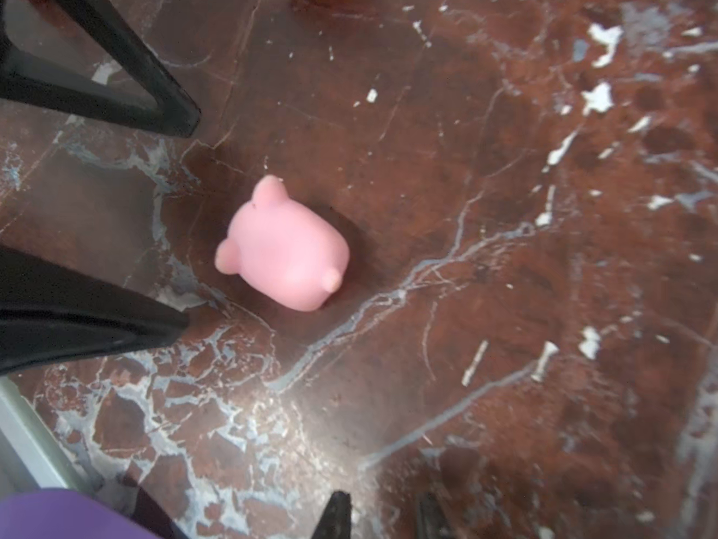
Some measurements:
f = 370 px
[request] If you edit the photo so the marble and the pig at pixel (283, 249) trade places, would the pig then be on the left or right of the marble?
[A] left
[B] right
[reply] [B]
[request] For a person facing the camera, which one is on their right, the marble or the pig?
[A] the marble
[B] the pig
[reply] [B]
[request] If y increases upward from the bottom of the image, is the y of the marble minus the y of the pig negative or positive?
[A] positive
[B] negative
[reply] [A]
